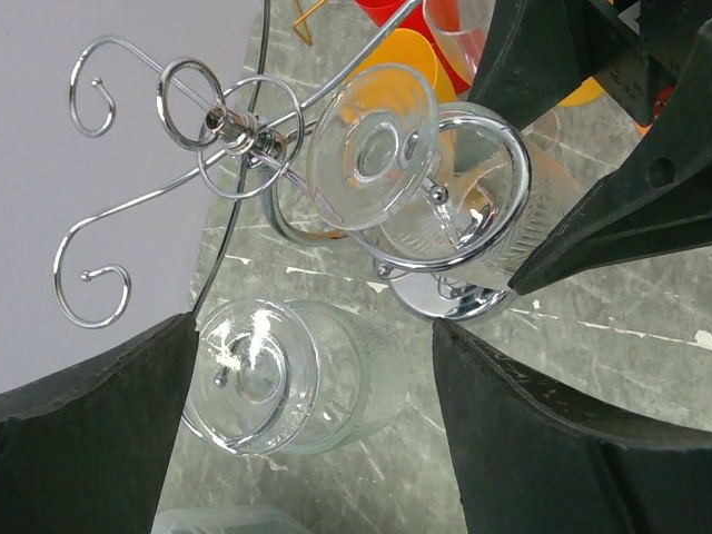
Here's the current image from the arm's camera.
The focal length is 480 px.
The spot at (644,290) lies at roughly 41.1 cm from the camera.
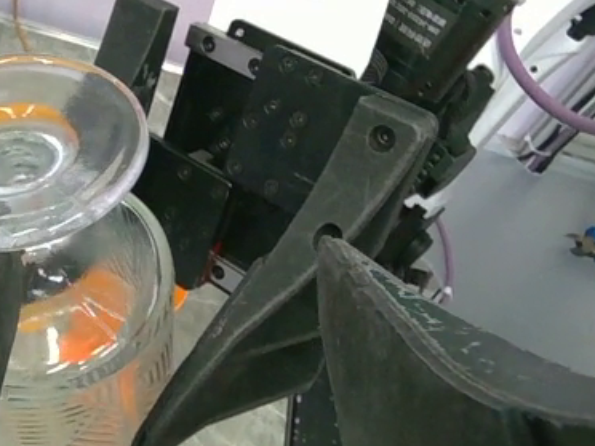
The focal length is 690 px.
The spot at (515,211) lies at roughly 89.8 cm from the camera.
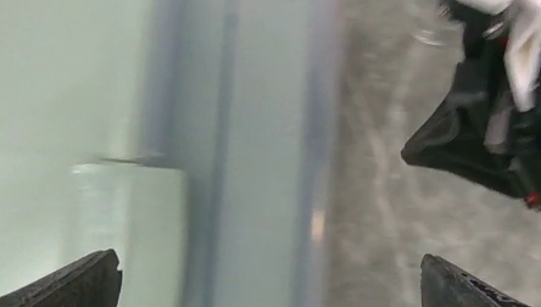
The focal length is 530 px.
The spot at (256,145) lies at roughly 31.0 cm from the camera.
